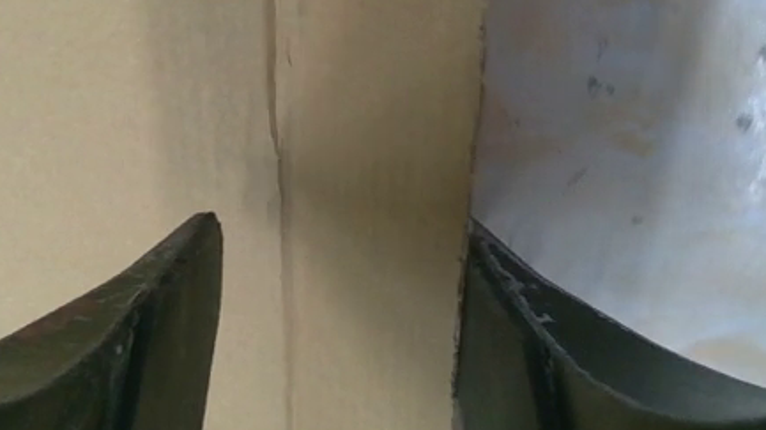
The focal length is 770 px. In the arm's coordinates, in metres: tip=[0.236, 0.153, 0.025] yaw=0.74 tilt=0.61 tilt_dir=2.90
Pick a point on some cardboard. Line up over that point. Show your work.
Cardboard: pixel (89, 36)
Going straight down, the gripper lands at: (348, 207)
Offset right in the picture ~ -0.057 m
Offset up in the picture ~ 0.031 m
Picture right, in the arm's axes = (cos(yaw), sin(yaw)) = (cos(0.74), sin(0.74)) = (0.738, 0.674)
Picture up, in the arm's axes = (-sin(yaw), cos(yaw)) = (-0.674, 0.738)
Move = offset right * picture right + offset up * picture up = -0.057 * (0.738, 0.674) + 0.031 * (-0.674, 0.738) = (-0.063, -0.016) m
Target = tip + move = (0.236, 0.153) + (-0.063, -0.016) = (0.173, 0.137) m
Distance to move = sqrt((-0.063)**2 + (-0.016)**2) = 0.065 m
Lined up before the move (within 0.02 m)? 0.065 >= 0.02, so no
